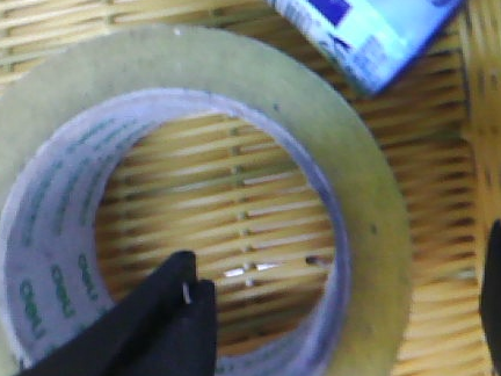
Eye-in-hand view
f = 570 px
the tape at x=44, y=151 above/below tool axis (wrist cam) - up by 20 millimeters
axial distance tip to the tape at x=44, y=151 - 24 millimeters
the tape at x=44, y=151 horizontal side vs hand - left
